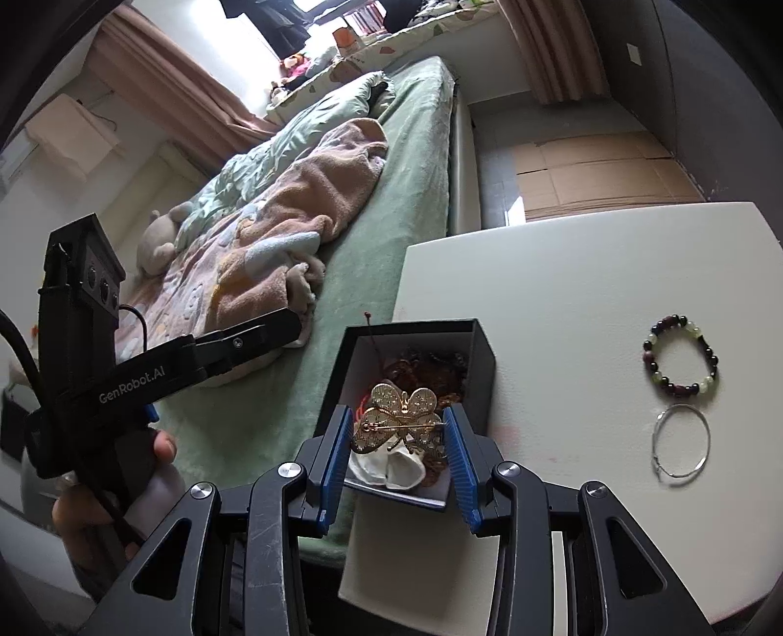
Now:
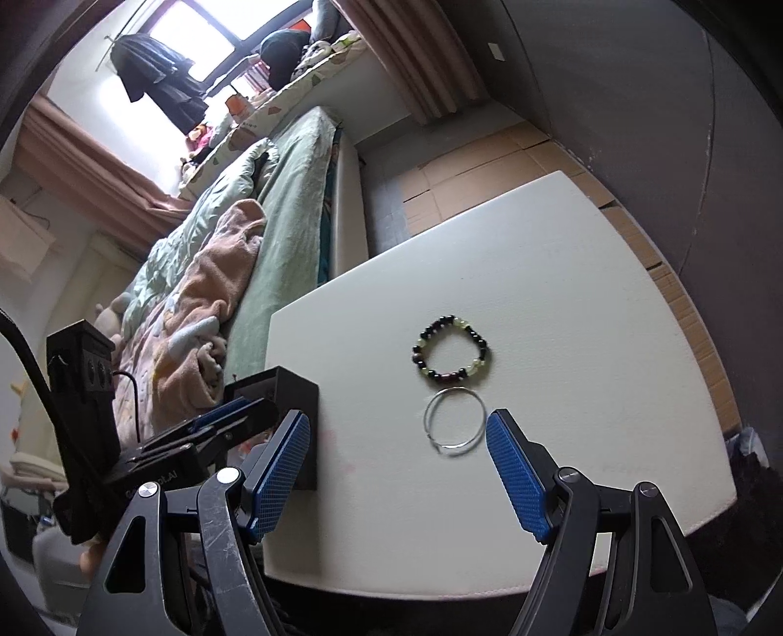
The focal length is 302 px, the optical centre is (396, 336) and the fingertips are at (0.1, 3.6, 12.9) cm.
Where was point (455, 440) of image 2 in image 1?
[679, 467]
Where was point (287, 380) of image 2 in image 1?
[479, 342]
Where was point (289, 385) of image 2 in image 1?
[478, 350]
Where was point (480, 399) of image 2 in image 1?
[707, 424]
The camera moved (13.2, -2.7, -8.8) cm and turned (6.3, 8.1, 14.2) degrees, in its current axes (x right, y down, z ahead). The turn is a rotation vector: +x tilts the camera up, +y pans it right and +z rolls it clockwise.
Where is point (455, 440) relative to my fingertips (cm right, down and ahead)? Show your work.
Match in image 1: (679, 467)
Lens distortion: too large to triangulate
Depth ≈ 21.8 cm
Right of the camera ≈ 4.5 cm
Down from the camera ≈ 7.9 cm
Offset = (right, down, depth) - fingertips = (4.5, 7.9, 21.8) - (0.1, 3.6, 12.9) = (4.4, 4.3, 8.9) cm
Would the fingertips close on that exact spot? no
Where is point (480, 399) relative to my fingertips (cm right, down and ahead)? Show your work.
Match in image 1: (707, 424)
Lens distortion: too large to triangulate
Depth ≈ 22.1 cm
Right of the camera ≈ 6.5 cm
Down from the camera ≈ 4.8 cm
Offset = (right, down, depth) - fingertips = (6.5, 4.8, 22.1) - (0.1, 3.6, 12.9) = (6.4, 1.2, 9.2) cm
Would the fingertips close on that exact spot? no
